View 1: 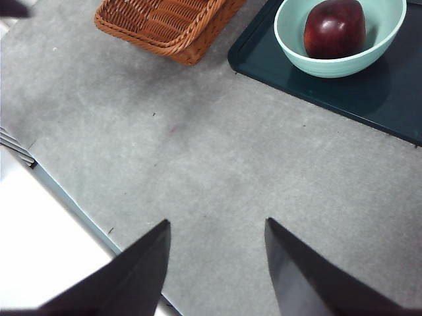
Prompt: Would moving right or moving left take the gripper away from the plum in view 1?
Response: left

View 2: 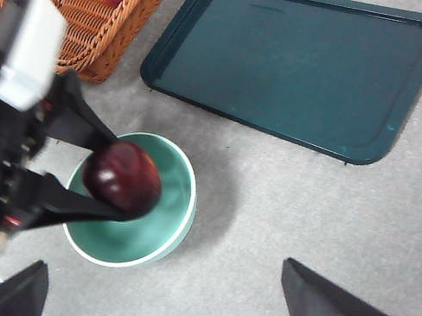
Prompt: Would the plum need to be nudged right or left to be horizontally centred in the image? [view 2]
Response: right

